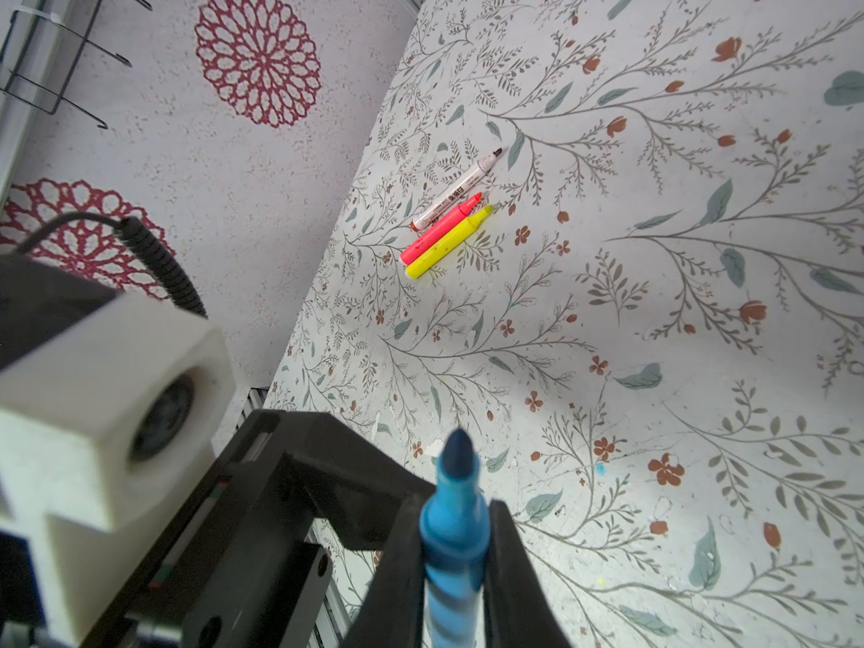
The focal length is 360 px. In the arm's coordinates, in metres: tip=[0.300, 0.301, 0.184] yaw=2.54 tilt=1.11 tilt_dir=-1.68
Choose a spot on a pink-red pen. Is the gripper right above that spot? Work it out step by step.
Pink-red pen: at (464, 208)
Spot straight below the gripper: (655, 506)
Offset right in the image ≈ -0.119 m
Offset up in the image ≈ 0.256 m
Image right, in the arm's axes = (cos(yaw), sin(yaw)) = (cos(2.54), sin(2.54)) = (-0.824, 0.566)
Image up, in the arm's axes = (-sin(yaw), cos(yaw)) = (-0.566, -0.824)
Move = offset right × image right + offset up × image up = -0.119 × (-0.824, 0.566) + 0.256 × (-0.566, -0.824) = (-0.047, -0.278) m
Goal = tip + move = (0.300, 0.301) + (-0.047, -0.278) = (0.253, 0.023) m
Length of the move = √((-0.047)² + (-0.278)²) = 0.282 m
Lined up (within 0.02 m)? 0.282 ≥ 0.02, so no
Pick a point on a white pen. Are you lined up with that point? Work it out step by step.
White pen: at (485, 163)
Spot straight below the gripper: (655, 506)
Offset right in the image ≈ -0.087 m
Offset up in the image ≈ 0.289 m
Image right, in the arm's axes = (cos(yaw), sin(yaw)) = (cos(2.54), sin(2.54)) = (-0.824, 0.566)
Image up, in the arm's axes = (-sin(yaw), cos(yaw)) = (-0.566, -0.824)
Move = offset right × image right + offset up × image up = -0.087 × (-0.824, 0.566) + 0.289 × (-0.566, -0.824) = (-0.092, -0.287) m
Goal = tip + move = (0.300, 0.301) + (-0.092, -0.287) = (0.208, 0.014) m
Length of the move = √((-0.092)² + (-0.287)²) = 0.301 m
Lined up (within 0.02 m)? 0.301 ≥ 0.02, so no
